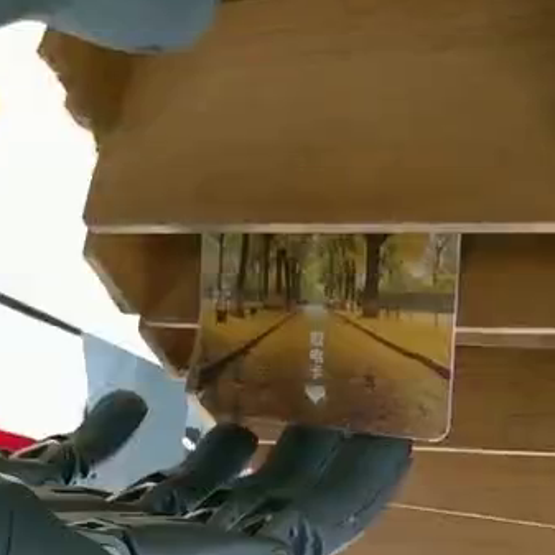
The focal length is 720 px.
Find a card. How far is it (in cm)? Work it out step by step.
Position in the image: (326, 318)
Edge pixels: (199, 322), (452, 337)
Apparent size = sqrt((452 - 199)**2 + (337 - 322)**2) = 253 px
Actual size ~ 5.2 cm
Depth = focal length * actual size / apparent size = 720 * 5.2 / 253 = 14.8 cm
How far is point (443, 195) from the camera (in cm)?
11.1
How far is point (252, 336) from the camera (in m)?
0.147
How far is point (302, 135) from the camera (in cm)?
12.6
